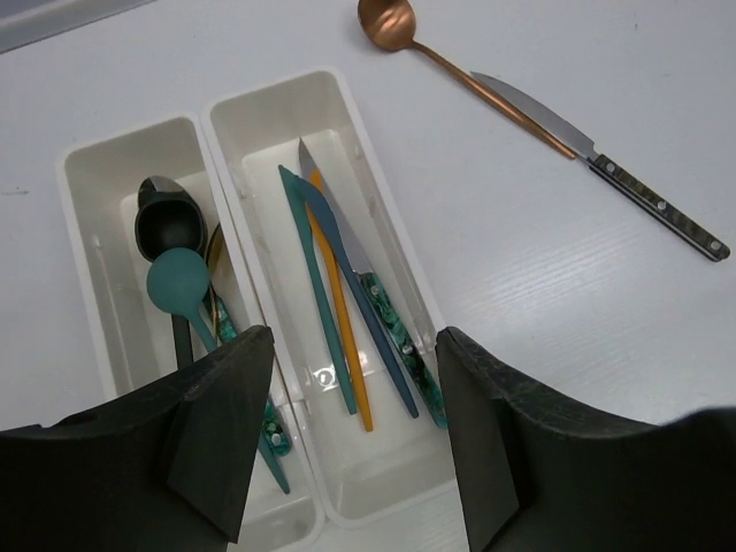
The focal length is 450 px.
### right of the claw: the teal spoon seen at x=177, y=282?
no

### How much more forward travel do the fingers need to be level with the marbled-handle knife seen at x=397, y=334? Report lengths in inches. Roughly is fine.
approximately 3 inches

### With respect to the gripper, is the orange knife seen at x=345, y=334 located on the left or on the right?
left

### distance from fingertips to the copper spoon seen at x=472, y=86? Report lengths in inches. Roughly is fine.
approximately 11 inches

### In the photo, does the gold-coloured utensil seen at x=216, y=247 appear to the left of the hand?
yes

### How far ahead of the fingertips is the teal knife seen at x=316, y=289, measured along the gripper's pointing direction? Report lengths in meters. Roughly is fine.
approximately 0.11 meters

